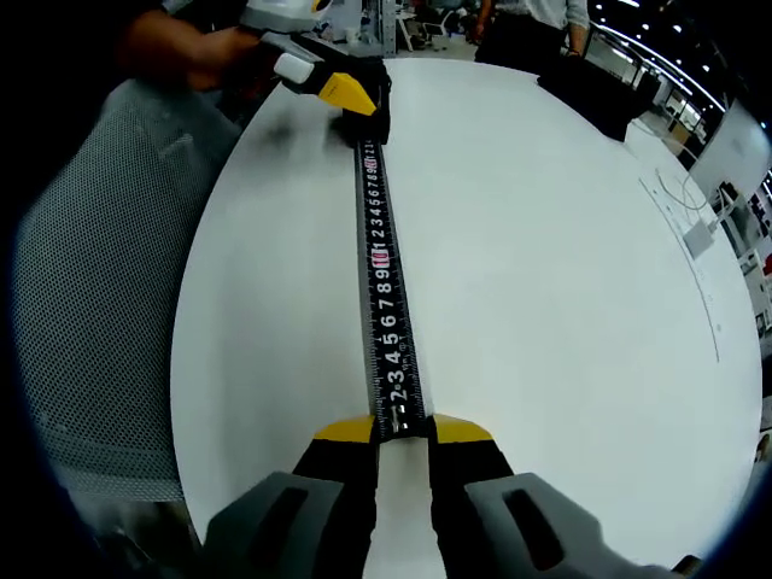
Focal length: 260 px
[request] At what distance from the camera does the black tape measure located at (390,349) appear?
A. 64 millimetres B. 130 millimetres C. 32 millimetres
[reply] B. 130 millimetres
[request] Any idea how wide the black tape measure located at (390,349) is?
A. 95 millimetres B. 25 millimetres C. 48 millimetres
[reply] B. 25 millimetres
